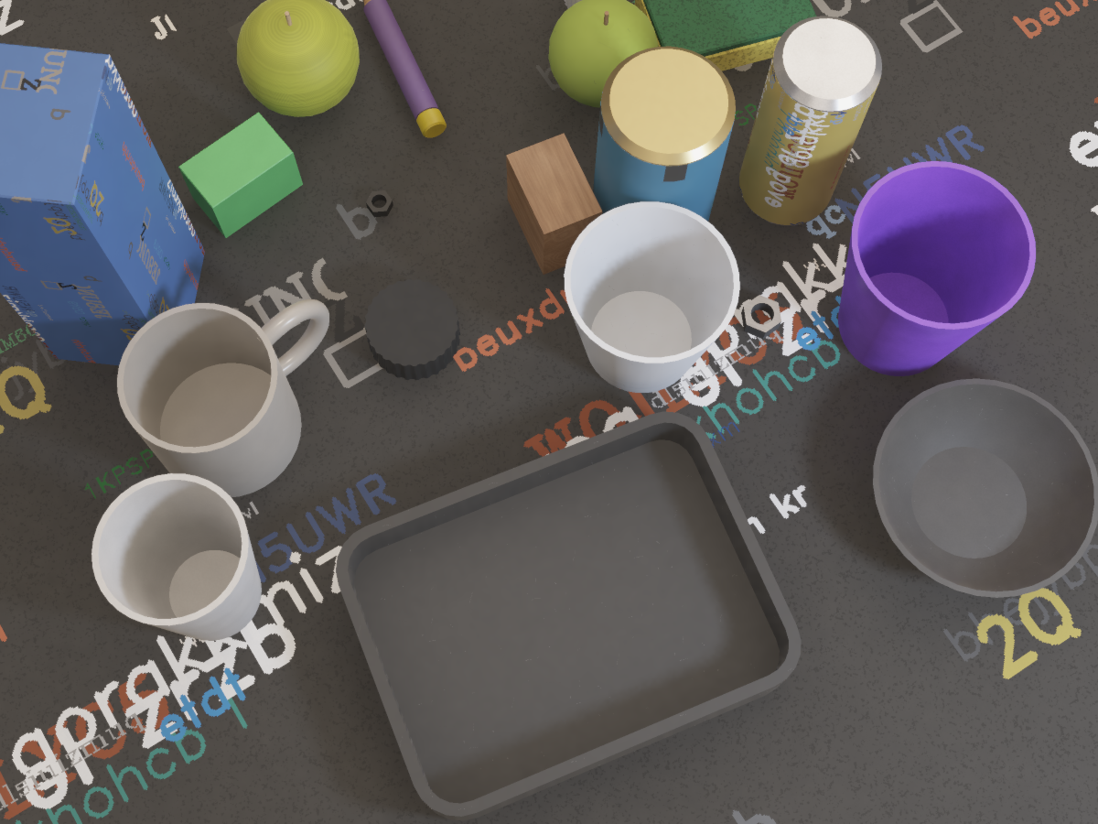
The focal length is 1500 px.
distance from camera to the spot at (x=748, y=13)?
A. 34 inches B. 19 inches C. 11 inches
A. 34 inches
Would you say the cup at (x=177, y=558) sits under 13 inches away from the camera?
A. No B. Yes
A. No
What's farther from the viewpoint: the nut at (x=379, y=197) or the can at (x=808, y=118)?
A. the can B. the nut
B. the nut
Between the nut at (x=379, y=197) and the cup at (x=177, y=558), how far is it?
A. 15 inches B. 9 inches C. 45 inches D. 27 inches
B. 9 inches
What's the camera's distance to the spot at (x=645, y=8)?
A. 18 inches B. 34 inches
B. 34 inches
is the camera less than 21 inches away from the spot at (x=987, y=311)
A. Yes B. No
B. No
